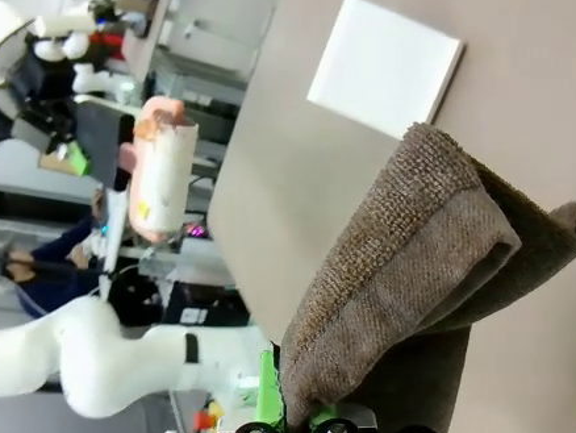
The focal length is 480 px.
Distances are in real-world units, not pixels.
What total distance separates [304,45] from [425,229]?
61.7 cm

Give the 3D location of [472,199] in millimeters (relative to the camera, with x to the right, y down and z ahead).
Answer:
(42, -4, 104)

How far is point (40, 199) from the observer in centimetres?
497.3

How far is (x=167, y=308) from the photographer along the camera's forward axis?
2265 millimetres

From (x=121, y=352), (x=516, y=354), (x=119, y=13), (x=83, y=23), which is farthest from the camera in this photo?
(x=119, y=13)

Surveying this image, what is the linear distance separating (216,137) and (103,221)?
2.529ft

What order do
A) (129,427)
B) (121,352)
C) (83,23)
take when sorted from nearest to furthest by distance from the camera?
1. (83,23)
2. (121,352)
3. (129,427)

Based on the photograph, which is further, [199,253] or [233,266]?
[199,253]

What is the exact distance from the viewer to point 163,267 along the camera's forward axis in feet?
7.590

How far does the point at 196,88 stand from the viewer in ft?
6.798

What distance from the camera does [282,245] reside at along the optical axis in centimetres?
64.2

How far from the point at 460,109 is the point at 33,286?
2.709m

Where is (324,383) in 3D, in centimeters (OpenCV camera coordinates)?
(0.9, 4.0, 11.0)

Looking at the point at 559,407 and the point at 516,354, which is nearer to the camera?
the point at 559,407

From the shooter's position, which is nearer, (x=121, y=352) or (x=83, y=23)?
(x=83, y=23)

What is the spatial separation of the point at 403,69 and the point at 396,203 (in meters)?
0.344

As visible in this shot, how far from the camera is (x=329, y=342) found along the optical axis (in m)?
0.110

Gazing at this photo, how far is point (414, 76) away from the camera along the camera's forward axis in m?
0.415

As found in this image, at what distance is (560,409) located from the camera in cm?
27.1

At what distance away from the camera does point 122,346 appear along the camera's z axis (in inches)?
27.41

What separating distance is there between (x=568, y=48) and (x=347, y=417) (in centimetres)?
33.1

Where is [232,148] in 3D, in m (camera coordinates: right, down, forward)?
(-0.100, -0.123, 0.857)

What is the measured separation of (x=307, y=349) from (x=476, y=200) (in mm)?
53
